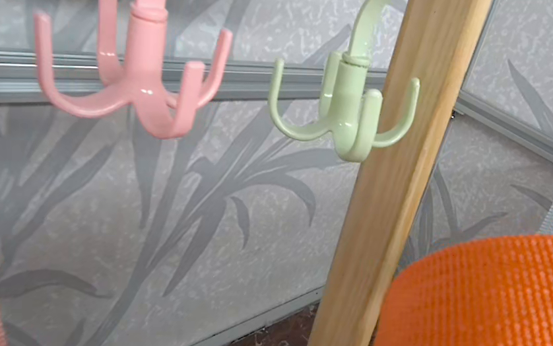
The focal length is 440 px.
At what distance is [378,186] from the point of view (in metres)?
0.288

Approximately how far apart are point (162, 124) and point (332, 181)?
1.837 feet

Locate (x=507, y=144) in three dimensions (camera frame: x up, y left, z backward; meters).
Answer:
(0.046, -0.400, -0.703)

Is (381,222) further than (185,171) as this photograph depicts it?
No

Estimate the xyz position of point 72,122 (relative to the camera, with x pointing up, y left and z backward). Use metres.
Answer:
(0.044, 0.177, -0.447)

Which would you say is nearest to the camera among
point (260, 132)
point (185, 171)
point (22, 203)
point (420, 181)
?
point (420, 181)

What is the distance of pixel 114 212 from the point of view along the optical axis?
52.1 cm

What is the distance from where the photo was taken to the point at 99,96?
17.8cm

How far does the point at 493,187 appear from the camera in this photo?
2.416 ft

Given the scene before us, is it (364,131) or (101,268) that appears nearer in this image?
(364,131)

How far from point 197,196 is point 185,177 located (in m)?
0.034

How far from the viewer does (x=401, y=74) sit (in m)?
0.262

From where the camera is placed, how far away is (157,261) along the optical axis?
0.591 m

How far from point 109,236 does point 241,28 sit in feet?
0.838

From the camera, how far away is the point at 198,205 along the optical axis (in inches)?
22.97

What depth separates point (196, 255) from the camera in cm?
62.3

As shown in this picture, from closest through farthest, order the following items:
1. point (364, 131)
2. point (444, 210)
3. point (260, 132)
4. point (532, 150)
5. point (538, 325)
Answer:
point (538, 325), point (364, 131), point (260, 132), point (532, 150), point (444, 210)

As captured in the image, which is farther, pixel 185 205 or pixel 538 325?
pixel 185 205

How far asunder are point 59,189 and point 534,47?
67.3cm

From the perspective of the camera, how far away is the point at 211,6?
462 millimetres

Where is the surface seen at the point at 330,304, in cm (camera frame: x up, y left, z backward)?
(-9.3, -4.4, -34.2)

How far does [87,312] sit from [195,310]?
14.8 centimetres

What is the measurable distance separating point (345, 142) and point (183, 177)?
353mm
